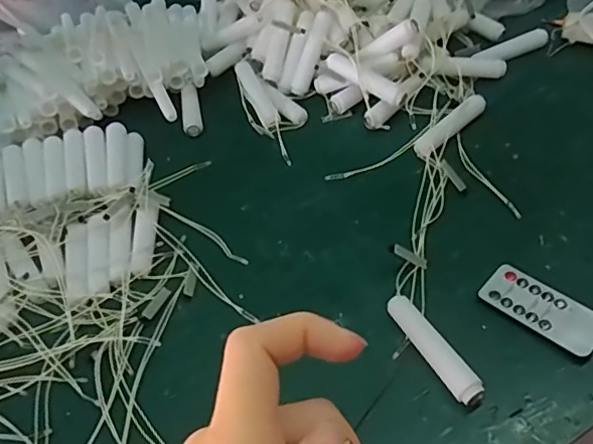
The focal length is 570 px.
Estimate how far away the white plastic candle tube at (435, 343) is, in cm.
38.9
